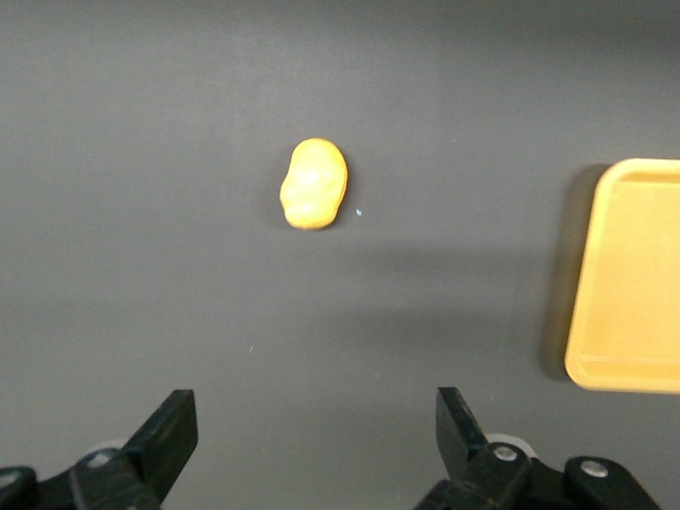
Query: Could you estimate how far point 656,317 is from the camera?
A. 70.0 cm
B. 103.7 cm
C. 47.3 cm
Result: C.
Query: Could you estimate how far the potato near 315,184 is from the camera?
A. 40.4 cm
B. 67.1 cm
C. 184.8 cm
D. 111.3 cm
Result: A.
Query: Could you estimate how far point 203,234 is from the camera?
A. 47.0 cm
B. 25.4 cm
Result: A.
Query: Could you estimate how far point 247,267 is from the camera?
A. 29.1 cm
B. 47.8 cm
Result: B.
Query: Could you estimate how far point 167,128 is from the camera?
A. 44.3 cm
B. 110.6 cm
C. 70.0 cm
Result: A.
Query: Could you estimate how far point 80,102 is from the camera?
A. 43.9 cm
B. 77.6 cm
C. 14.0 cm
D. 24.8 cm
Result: A.
